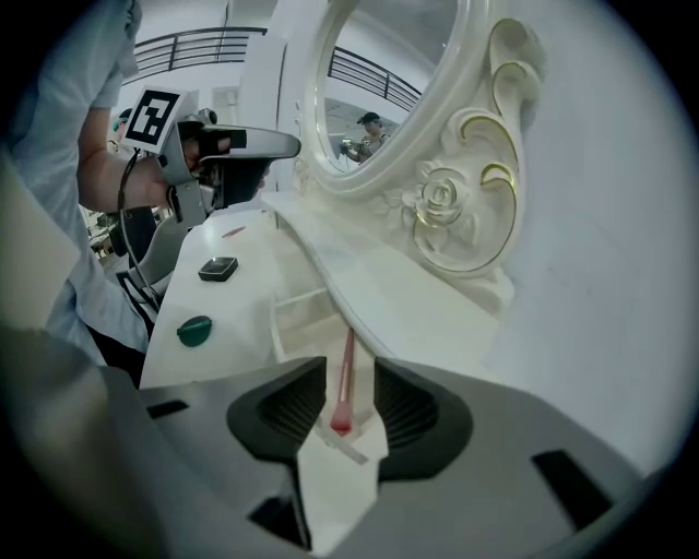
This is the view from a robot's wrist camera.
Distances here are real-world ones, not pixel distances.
[request] How far are point 412,140 and point 492,318 from each other?
[reply] That's roughly 9.0 inches.
[request] distance camera the black square compact
[reply] Estimated at 10.9 inches.
[request] Need depth of point 276,375 from the camera.
[reply] Looks like 3.0 inches.
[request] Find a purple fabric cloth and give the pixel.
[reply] I don't see a purple fabric cloth.
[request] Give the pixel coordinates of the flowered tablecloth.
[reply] This photo doesn't show any flowered tablecloth.
